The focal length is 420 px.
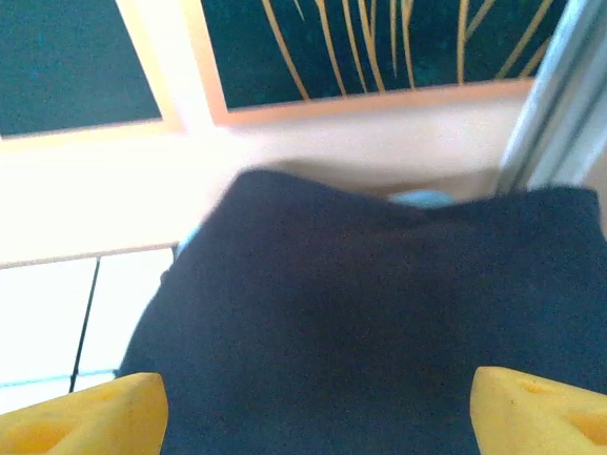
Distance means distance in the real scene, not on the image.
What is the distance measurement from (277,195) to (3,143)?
0.18 meters

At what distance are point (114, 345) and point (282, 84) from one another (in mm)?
216

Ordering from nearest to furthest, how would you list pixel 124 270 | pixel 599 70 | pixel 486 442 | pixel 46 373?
pixel 486 442 → pixel 599 70 → pixel 46 373 → pixel 124 270

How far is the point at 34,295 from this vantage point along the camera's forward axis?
0.33 m

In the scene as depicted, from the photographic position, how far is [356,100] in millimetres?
277

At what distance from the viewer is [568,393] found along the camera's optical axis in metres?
0.07

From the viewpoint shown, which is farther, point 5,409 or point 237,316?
point 5,409

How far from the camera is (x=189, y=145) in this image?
28.8 cm

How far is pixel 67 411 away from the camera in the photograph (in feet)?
0.24

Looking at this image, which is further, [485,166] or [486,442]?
[485,166]

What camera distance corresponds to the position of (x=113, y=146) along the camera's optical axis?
281mm

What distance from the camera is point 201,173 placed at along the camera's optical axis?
12.02 inches

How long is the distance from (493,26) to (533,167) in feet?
0.38

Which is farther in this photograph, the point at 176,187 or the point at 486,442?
the point at 176,187

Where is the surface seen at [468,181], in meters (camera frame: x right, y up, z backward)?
(0.138, 0.039, -0.347)

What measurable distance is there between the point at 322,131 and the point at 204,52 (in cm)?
9.3

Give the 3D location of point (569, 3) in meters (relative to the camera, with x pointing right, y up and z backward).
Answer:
(0.154, 0.130, -0.241)

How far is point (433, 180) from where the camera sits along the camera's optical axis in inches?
13.42

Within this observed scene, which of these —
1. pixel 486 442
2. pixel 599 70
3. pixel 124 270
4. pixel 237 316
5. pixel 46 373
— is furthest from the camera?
pixel 124 270

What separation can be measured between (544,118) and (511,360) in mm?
188

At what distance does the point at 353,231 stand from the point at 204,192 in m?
0.14

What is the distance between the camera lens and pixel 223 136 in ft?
0.94

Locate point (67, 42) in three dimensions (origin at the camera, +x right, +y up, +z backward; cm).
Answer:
(-12.9, 10.1, -22.9)
